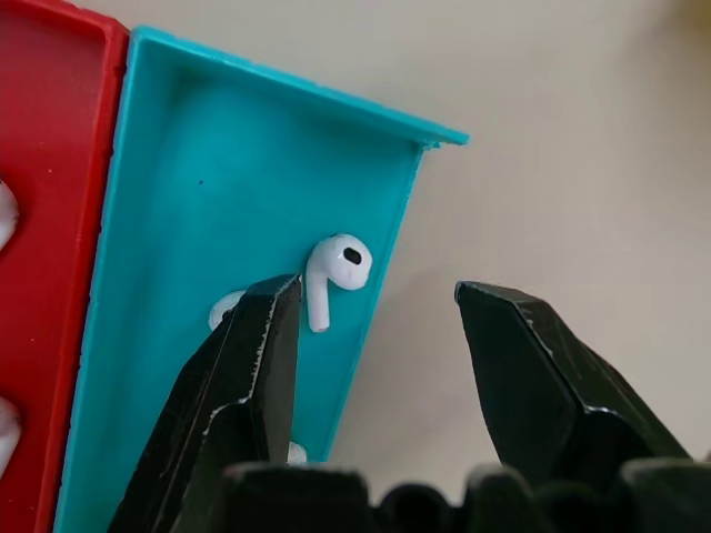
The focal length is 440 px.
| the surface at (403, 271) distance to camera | 0.135m |
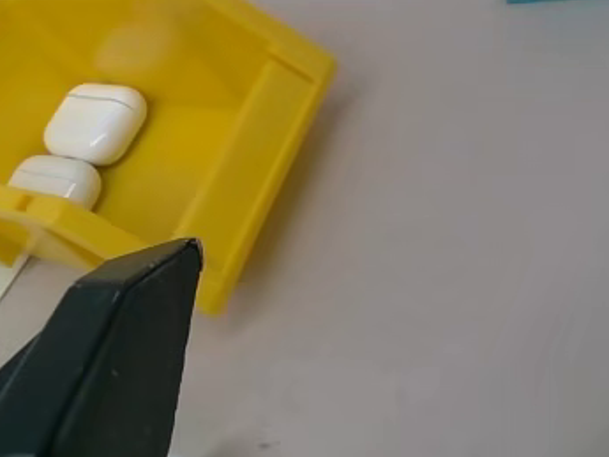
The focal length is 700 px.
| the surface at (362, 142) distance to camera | 0.292m |
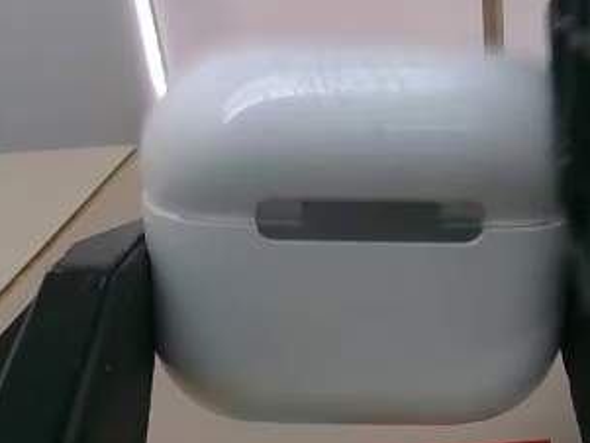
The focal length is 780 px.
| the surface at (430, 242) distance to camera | 0.080m |
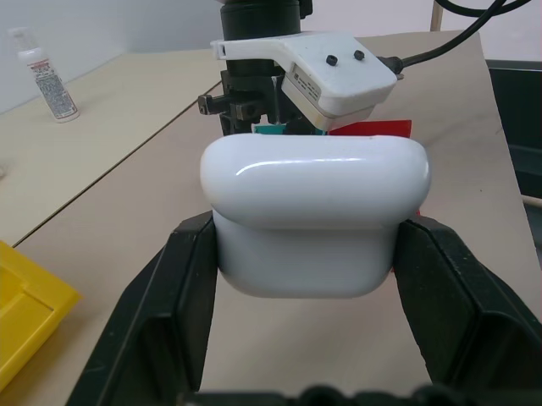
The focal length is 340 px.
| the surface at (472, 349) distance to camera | 0.063m |
